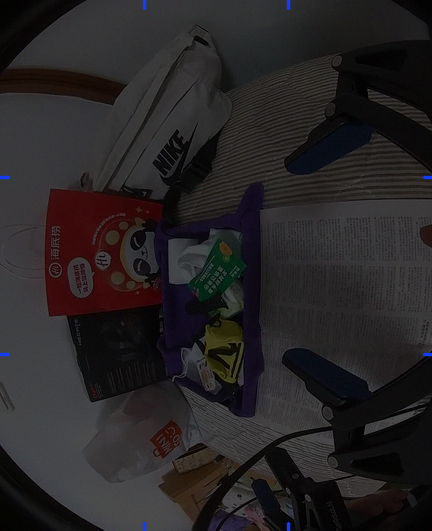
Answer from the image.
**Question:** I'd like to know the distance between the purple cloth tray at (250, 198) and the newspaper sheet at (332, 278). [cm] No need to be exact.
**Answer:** 16

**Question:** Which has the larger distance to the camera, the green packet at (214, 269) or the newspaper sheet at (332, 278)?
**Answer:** green packet

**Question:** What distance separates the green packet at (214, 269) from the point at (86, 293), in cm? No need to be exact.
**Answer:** 25

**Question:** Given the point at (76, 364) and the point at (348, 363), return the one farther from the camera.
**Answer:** point at (76, 364)

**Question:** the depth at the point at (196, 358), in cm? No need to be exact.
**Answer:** 36

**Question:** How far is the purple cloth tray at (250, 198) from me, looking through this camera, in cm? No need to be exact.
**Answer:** 28

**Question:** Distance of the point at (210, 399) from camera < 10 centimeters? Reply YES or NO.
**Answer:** NO

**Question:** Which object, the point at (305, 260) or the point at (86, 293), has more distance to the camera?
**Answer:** point at (86, 293)

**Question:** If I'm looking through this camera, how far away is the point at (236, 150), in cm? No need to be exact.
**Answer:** 33

